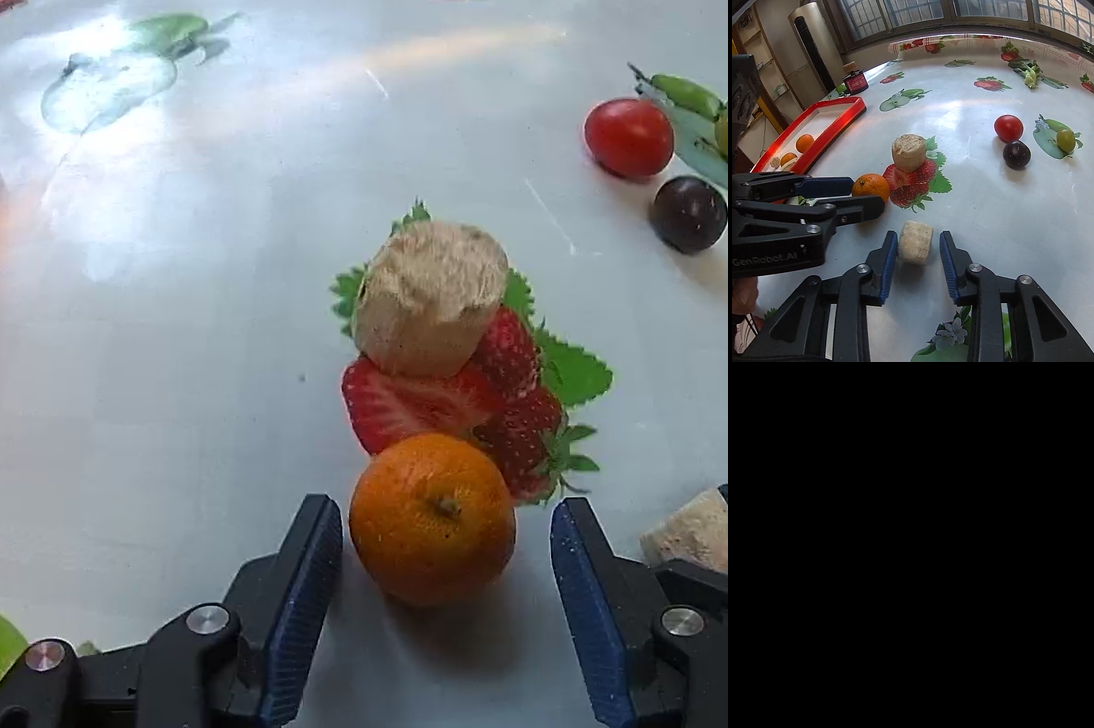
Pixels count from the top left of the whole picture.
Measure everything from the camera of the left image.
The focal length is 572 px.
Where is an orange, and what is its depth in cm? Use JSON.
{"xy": [433, 517], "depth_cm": 10.3}
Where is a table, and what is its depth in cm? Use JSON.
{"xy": [287, 148], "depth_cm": 17.9}
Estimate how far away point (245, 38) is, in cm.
20.9
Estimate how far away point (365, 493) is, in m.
0.109
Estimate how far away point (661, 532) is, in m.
0.120
